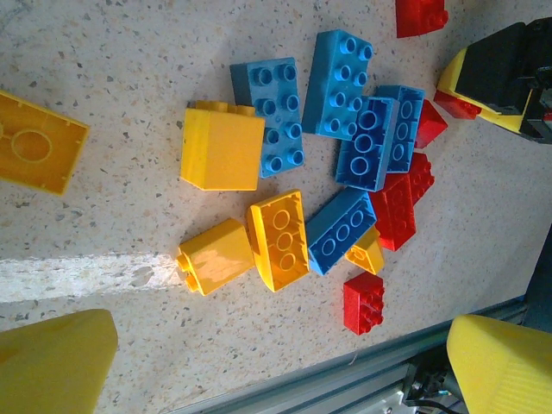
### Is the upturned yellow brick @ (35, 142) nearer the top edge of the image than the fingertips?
Yes.

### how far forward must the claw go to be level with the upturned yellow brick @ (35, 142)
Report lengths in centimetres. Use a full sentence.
Projected onto the approach axis, the distance from the fingertips to the upturned yellow brick @ (35, 142) comes to 5.8 cm.

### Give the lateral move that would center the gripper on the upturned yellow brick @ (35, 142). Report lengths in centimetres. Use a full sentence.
The arm's lateral step to align the jaws with the upturned yellow brick @ (35, 142) is 9.6 cm left.

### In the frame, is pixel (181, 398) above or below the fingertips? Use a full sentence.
Pixel (181, 398) appears below the fingertips in the frame.

